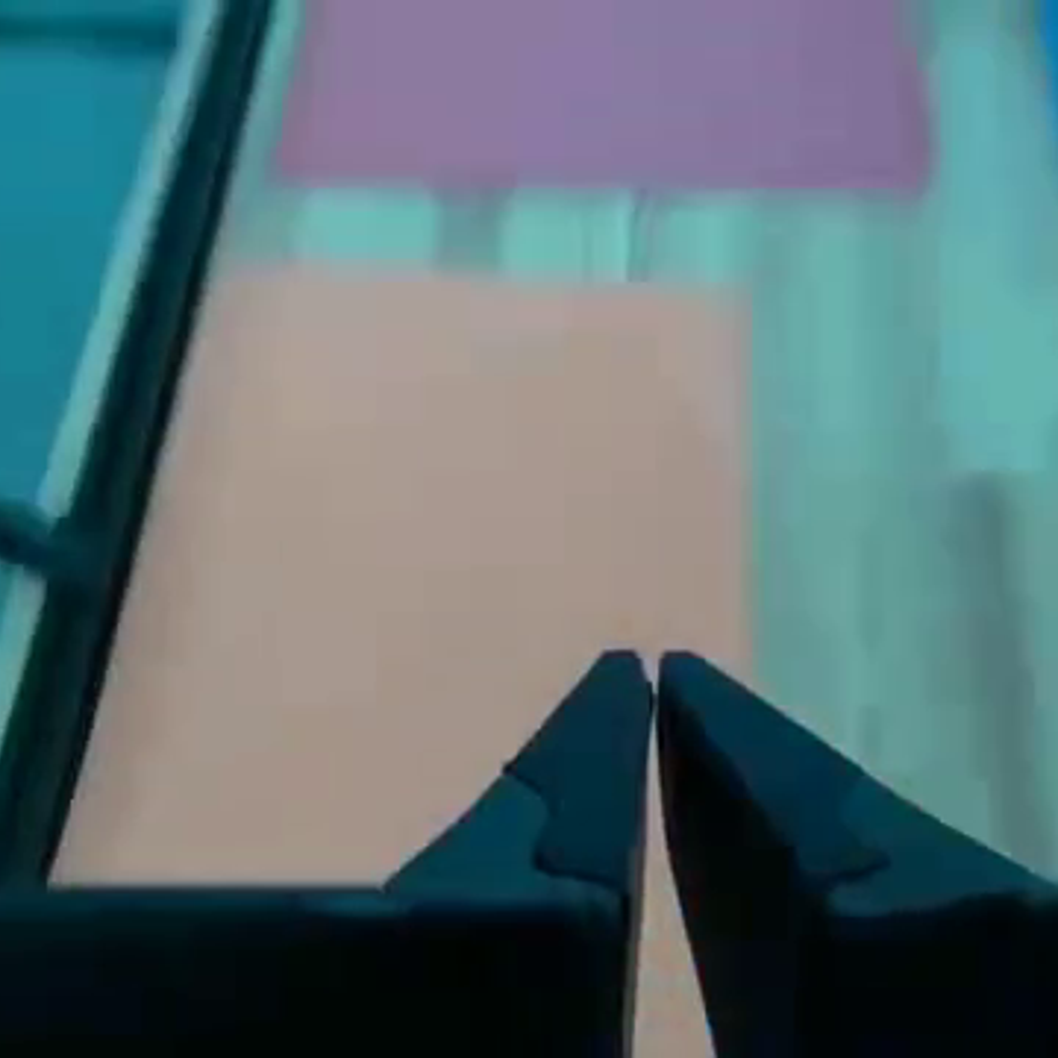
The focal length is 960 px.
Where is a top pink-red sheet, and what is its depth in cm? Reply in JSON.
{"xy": [456, 92], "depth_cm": 46.4}
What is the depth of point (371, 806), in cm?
32.7
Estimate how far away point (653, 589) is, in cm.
36.1
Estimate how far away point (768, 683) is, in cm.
34.6
